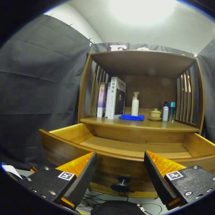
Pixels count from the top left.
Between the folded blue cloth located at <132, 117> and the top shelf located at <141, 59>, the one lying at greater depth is the folded blue cloth.
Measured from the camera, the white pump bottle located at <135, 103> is 0.590 m away.
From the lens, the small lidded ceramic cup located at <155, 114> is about 0.524 m away.
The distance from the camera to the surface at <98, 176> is 0.168 m.
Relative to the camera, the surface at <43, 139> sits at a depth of 0.246 m.
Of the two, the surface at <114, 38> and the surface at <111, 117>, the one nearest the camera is the surface at <111, 117>.
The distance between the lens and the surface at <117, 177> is 0.151 m.
